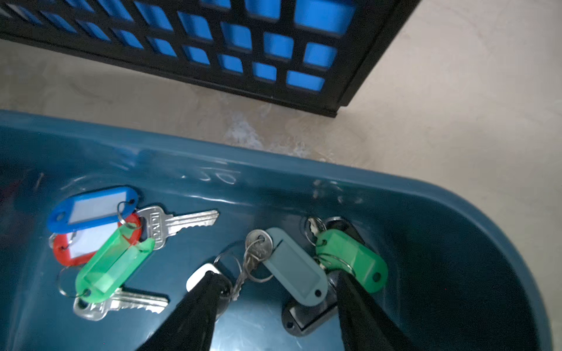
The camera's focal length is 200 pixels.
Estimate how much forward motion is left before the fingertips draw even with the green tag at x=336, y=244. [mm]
Looks like 28 mm.
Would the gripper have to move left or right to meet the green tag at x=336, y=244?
Looks like right.
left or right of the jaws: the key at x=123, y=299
My answer: left.
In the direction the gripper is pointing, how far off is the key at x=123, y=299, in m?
Estimated 0.011 m.
